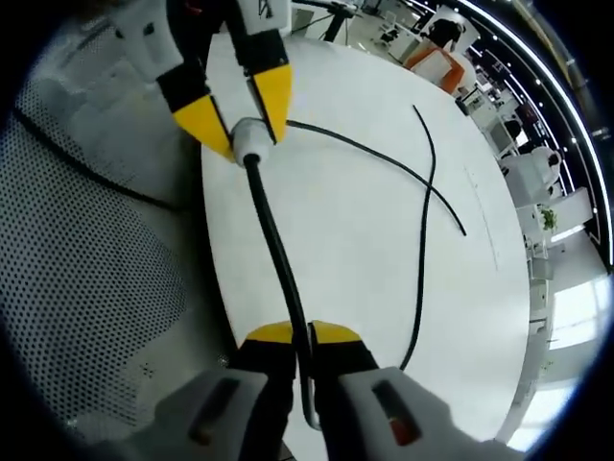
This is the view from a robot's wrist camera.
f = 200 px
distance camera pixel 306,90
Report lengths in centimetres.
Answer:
26.5 cm.
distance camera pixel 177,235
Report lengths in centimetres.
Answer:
16.4 cm.
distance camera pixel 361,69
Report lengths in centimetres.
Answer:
35.8 cm.
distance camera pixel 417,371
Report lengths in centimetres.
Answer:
19.9 cm.
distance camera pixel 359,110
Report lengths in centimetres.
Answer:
29.0 cm.
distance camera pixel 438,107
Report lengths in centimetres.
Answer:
47.1 cm.
